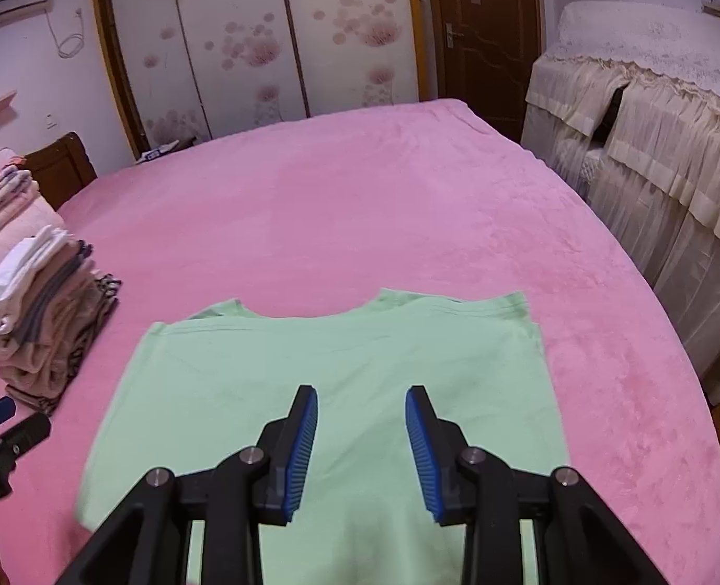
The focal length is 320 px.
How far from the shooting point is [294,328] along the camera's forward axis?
1.086 feet

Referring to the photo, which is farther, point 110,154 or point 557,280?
point 110,154

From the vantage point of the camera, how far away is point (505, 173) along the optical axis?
1.751 feet

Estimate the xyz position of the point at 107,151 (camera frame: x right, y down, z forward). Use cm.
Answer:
(-176.2, -102.3, 156.4)

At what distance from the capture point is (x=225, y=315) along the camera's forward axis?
351 mm

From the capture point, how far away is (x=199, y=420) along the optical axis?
0.265 meters

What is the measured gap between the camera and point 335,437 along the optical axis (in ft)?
0.786

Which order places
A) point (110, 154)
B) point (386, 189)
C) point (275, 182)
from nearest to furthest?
1. point (386, 189)
2. point (275, 182)
3. point (110, 154)

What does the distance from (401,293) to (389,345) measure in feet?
0.208

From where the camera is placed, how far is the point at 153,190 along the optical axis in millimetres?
905

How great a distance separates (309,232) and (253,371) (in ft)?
0.798

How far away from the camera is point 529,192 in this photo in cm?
46.7

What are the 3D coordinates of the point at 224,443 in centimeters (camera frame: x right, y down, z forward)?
(-12.2, 13.4, 24.6)

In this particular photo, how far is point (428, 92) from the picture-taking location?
1.663 meters

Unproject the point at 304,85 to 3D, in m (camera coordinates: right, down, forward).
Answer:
(-0.340, -1.271, 1.647)

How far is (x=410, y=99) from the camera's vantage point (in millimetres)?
1693

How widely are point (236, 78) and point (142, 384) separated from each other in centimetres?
202.6

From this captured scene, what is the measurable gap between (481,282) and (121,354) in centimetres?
47.9

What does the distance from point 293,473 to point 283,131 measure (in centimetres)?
122.9

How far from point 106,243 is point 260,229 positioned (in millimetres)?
531

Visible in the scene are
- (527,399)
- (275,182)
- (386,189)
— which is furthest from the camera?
(275,182)

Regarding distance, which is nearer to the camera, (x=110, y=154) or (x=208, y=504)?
(x=208, y=504)
